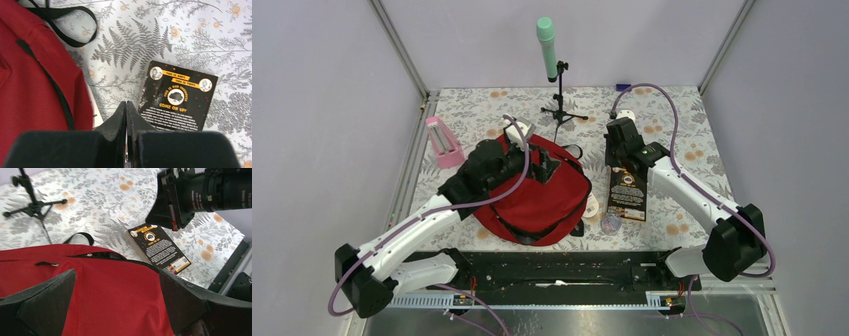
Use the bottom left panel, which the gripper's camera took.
<question>find the forward offset of the zip near x=102, y=255 from the fingertips along the gripper's axis
I need it in centimeters. No need to be exact. Number only.</question>
<answer>14</answer>
<question>The zip near x=102, y=255 — left of the gripper or not? (yes/no)</question>
<answer>Yes</answer>
